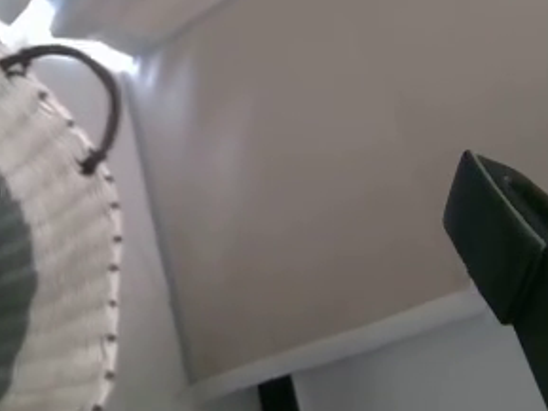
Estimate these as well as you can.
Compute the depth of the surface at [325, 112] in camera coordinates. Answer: 117.5 cm
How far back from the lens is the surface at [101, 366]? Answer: 53.2 cm
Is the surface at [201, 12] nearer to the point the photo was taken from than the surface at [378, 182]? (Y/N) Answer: N
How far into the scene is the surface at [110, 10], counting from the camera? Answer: 117.3 cm
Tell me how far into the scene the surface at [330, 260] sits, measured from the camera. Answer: 112.1 cm
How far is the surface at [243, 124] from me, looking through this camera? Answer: 126.4 cm
